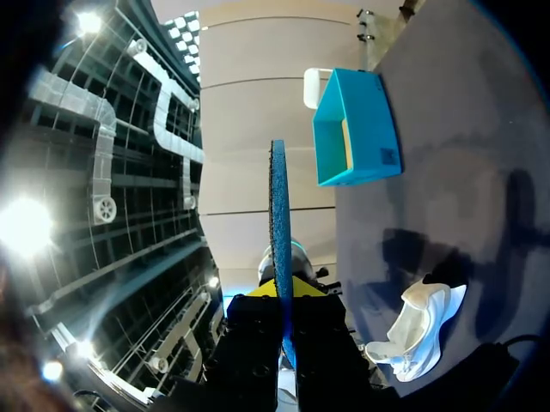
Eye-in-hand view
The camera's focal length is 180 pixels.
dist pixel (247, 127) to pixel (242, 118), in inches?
Around 4.8in, point to point.
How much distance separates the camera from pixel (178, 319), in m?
Pixel (178, 319) sits about 4.114m away.
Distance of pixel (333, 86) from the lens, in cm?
That's 44.5cm.
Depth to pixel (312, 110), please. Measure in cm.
Looks like 169.6cm.
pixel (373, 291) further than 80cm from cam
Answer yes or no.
no
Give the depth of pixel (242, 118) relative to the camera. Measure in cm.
Roughly 168.7cm.
